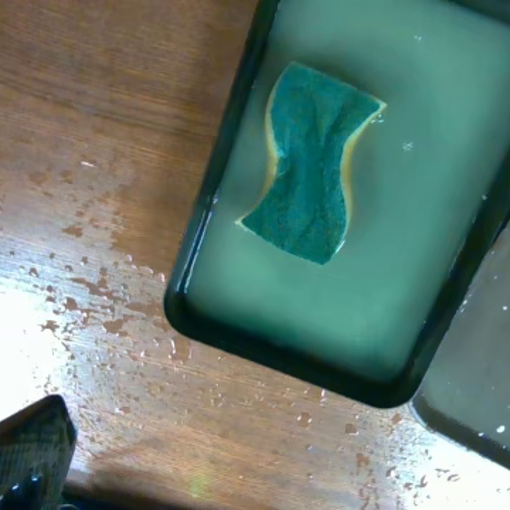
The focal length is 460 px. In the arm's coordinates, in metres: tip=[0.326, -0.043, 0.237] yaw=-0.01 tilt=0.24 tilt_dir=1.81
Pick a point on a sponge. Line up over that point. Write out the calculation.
Sponge: pixel (320, 112)
Where the gripper would land: (320, 236)
Error right in the image ≈ -0.002 m
Error up in the image ≈ 0.079 m
Image right, in the arm's axes = (cos(yaw), sin(yaw)) = (cos(-0.01), sin(-0.01)) = (1.000, -0.010)
Image up, in the arm's axes = (-sin(yaw), cos(yaw)) = (0.010, 1.000)
Move = error right * image right + error up * image up = -0.002 * (1.000, -0.010) + 0.079 * (0.010, 1.000) = (-0.001, 0.079) m
Target = tip + move = (0.326, -0.043) + (-0.001, 0.079) = (0.325, 0.036) m
Distance to move = sqrt((-0.001)^2 + 0.079^2) = 0.079 m
Lined up before moving (within 0.02 m)? 0.079 >= 0.02, so no
